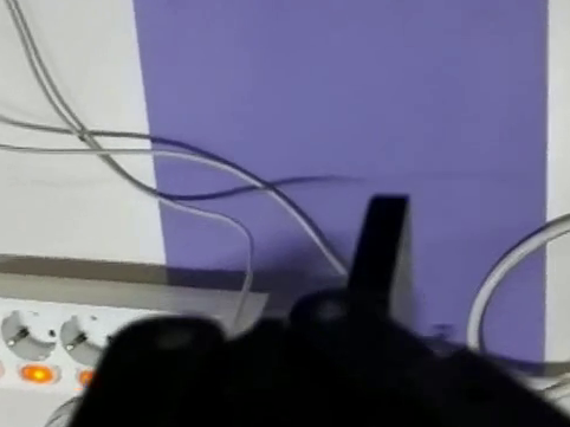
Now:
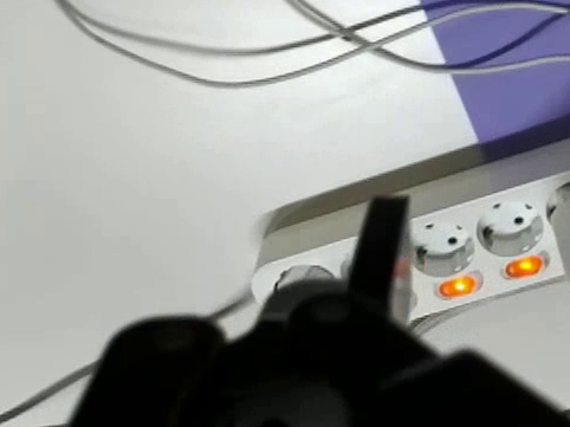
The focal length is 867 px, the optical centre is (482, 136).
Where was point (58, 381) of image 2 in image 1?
out of view
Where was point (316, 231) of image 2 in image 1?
[3, 284]
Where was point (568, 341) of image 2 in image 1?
out of view
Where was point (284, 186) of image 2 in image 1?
out of view
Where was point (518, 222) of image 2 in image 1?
hidden
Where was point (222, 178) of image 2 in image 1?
out of view
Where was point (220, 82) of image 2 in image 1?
out of view
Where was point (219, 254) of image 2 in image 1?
out of view
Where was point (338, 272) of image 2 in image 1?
out of view
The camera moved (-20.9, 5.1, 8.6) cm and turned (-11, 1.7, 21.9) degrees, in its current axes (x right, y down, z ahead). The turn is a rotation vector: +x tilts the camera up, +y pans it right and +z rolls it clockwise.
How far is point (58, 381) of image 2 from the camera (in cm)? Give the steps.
Same point in image 1: out of view, so can't triangulate
Estimated depth: about 58.1 cm
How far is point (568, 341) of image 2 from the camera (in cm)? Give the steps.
Same point in image 1: out of view, so can't triangulate
Estimated depth: about 60.5 cm
